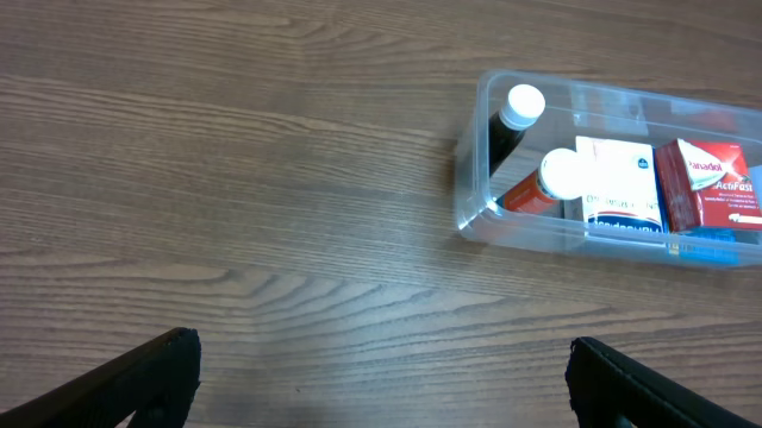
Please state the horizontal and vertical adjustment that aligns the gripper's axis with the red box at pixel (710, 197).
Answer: Right 29.4 cm, down 6.5 cm
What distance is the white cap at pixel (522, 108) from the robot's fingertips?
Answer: Approximately 24.9 cm
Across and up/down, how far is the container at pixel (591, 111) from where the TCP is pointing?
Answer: Right 19.2 cm, up 0.2 cm
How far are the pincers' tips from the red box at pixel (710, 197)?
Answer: Approximately 38.8 cm
